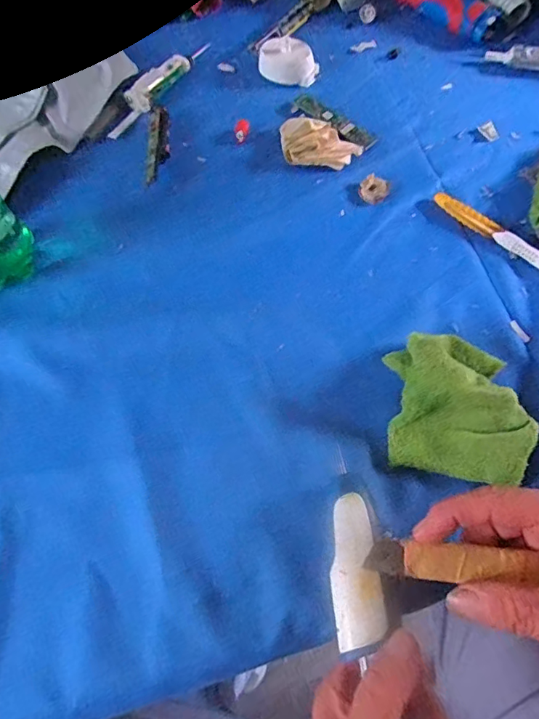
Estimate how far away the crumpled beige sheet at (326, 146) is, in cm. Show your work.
Opposite edges: (279, 140), (362, 149)
Real span ≈ 7.6 cm
Apparent span = √((362 - 279)² + (149 - 140)²) = 83 px
Focal length ≈ 490 px
Distance from the camera = focal length × real span / apparent span = 490 × 7.6 / 83 = 44.9 cm
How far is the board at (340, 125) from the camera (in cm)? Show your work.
Opposite edges: (295, 100), (374, 144)
Real span ≈ 8.8 cm
Apparent span = √((374 - 295)² + (144 - 100)²) = 90 px
Distance from the camera = focal length × real span / apparent span = 490 × 8.8 / 90 = 47.9 cm
